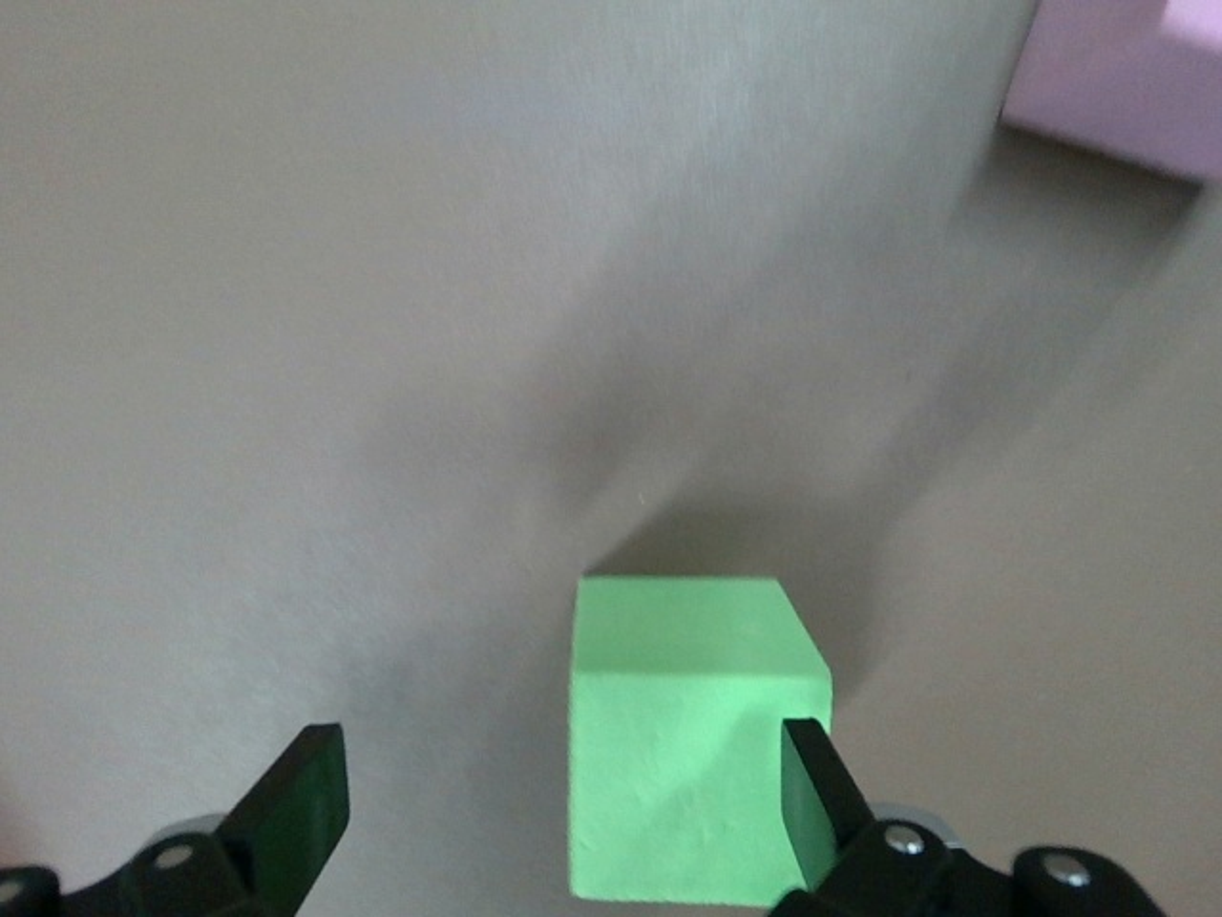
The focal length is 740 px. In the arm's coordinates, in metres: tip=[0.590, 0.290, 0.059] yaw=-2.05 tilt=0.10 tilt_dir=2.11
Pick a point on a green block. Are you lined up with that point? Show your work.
Green block: pixel (690, 667)
Where the gripper would land: (567, 730)
Error right in the image ≈ 0.028 m
Error up in the image ≈ 0.013 m
Image right, in the arm's axes = (cos(yaw), sin(yaw)) = (cos(-2.05), sin(-2.05)) = (-0.461, -0.887)
Image up, in the arm's axes = (-sin(yaw), cos(yaw)) = (0.887, -0.461)
Move = error right × image right + error up × image up = 0.028 × (-0.461, -0.887) + 0.013 × (0.887, -0.461) = (-0.001, -0.031) m
Goal = tip + move = (0.590, 0.290) + (-0.001, -0.031) = (0.589, 0.259) m
Distance to move = √((-0.001)² + (-0.031)²) = 0.031 m
Lined up (within 0.02 m)? 0.031 ≥ 0.02, so no
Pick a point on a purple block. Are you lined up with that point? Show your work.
Purple block: pixel (1117, 77)
Where the gripper would land: (567, 730)
Error right in the image ≈ 0.118 m
Error up in the image ≈ 0.139 m
Image right, in the arm's axes = (cos(yaw), sin(yaw)) = (cos(-2.05), sin(-2.05)) = (-0.461, -0.887)
Image up, in the arm's axes = (-sin(yaw), cos(yaw)) = (0.887, -0.461)
Move = error right × image right + error up × image up = 0.118 × (-0.461, -0.887) + 0.139 × (0.887, -0.461) = (0.069, -0.169) m
Goal = tip + move = (0.590, 0.290) + (0.069, -0.169) = (0.659, 0.121) m
Distance to move = √(0.069² + (-0.169)²) = 0.183 m
Lined up (within 0.02 m)? 0.183 ≥ 0.02, so no
